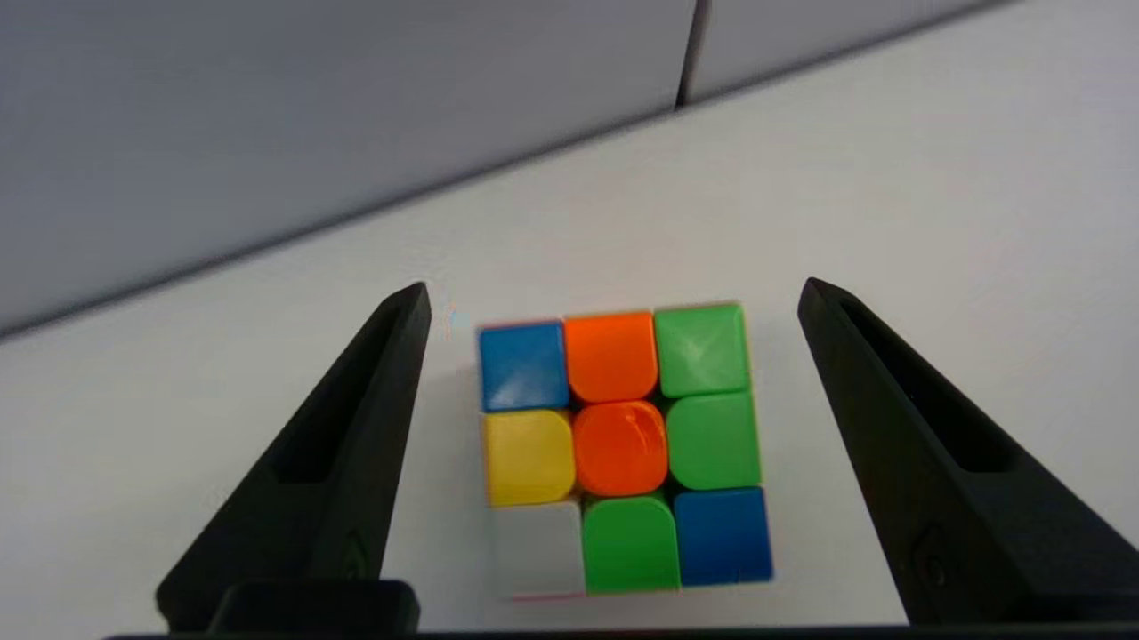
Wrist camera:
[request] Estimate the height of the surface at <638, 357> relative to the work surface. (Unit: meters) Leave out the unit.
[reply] 0.065
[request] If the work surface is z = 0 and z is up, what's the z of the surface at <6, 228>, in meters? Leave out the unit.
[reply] 0.053
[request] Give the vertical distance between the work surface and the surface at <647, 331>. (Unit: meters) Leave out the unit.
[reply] 0.065
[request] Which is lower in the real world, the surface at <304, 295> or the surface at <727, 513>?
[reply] surface at <304, 295>
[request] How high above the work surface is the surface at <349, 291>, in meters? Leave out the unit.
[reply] 0.000
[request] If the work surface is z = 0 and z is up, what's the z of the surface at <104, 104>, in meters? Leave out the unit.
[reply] 0.080
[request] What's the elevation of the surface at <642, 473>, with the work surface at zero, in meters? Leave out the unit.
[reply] 0.065
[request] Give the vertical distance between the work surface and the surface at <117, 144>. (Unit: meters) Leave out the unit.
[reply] 0.068
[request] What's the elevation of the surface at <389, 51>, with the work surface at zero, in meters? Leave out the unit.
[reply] 0.067
